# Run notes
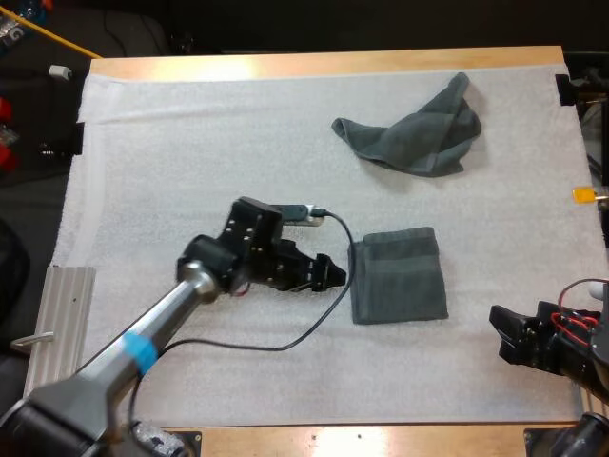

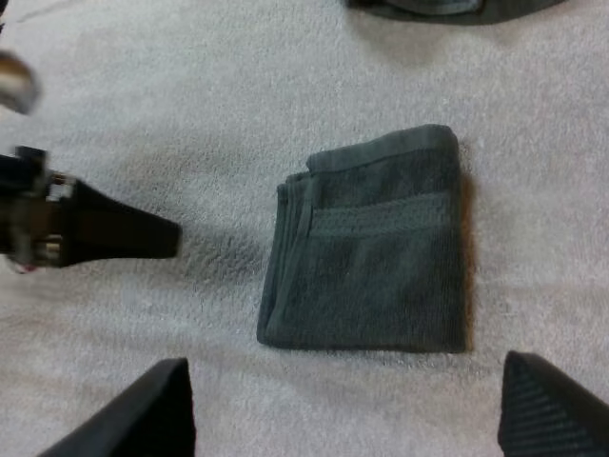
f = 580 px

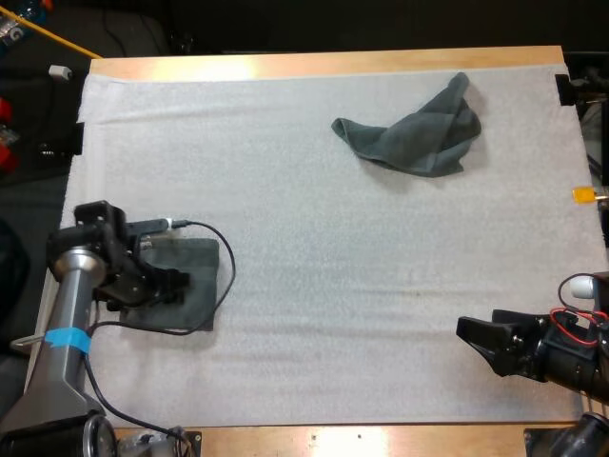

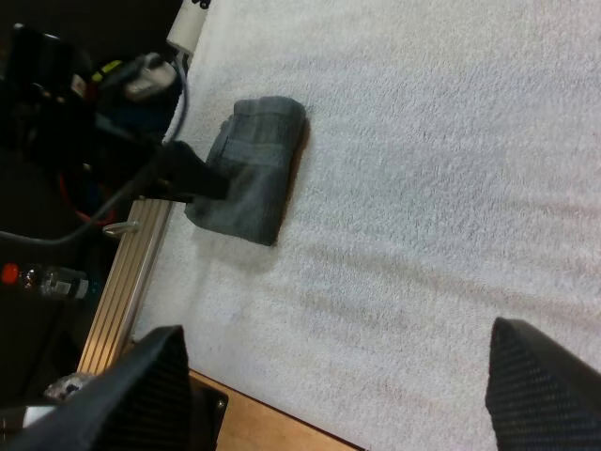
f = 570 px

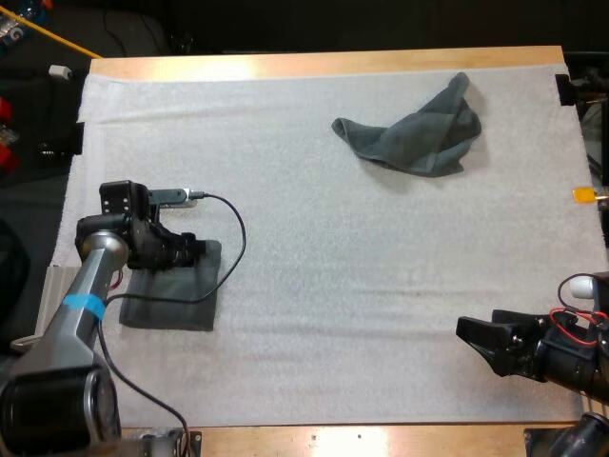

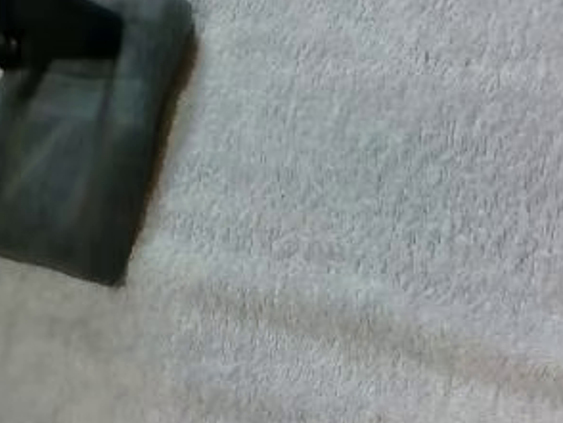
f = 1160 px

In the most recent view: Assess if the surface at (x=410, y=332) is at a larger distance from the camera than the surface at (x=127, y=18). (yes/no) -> No
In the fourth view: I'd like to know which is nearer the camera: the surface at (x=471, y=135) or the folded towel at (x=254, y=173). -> The surface at (x=471, y=135)
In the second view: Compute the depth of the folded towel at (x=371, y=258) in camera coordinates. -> Around 35.4 centimeters
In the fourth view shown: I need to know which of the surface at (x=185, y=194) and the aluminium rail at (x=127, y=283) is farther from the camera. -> The aluminium rail at (x=127, y=283)
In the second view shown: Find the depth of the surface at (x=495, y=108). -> Around 37.7 centimeters
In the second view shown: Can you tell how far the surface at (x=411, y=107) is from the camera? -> Around 40.4 centimeters
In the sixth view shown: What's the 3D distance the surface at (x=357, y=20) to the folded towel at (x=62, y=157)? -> Around 16.6 centimeters
